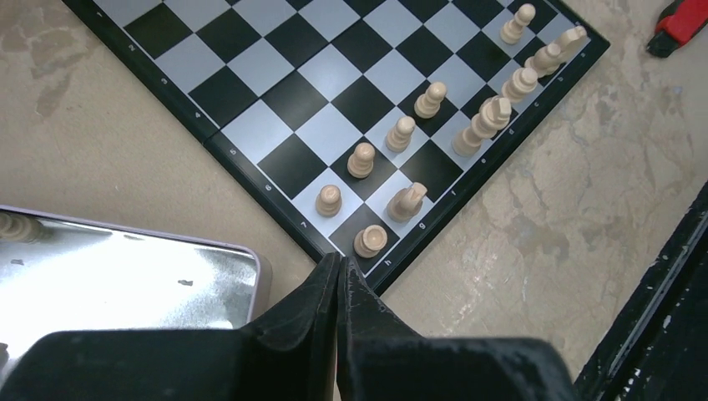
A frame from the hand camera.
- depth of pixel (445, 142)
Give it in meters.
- 0.243 m
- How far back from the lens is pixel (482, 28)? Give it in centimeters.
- 26.9 cm
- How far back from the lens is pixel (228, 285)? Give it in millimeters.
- 217 mm
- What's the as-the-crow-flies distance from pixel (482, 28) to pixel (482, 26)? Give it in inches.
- 0.1 in
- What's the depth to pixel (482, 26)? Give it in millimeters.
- 269 mm
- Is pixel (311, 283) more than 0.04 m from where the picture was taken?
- yep
